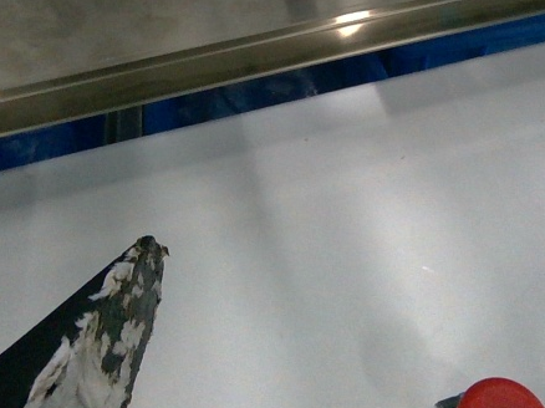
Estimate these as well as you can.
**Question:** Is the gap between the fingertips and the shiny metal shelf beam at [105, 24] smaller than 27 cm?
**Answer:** yes

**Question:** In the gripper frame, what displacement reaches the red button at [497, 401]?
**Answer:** right: 5.8 cm, down: 11.9 cm, forward: 4.2 cm

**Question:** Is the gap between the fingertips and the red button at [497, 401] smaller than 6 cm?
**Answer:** no

